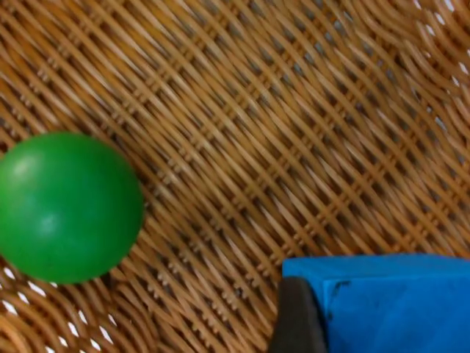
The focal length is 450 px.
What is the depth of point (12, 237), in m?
0.122
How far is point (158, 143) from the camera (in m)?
0.157
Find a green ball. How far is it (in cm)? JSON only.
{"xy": [68, 208], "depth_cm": 12.1}
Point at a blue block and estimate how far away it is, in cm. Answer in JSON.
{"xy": [396, 303], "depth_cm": 11.1}
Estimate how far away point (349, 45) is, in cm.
16.0
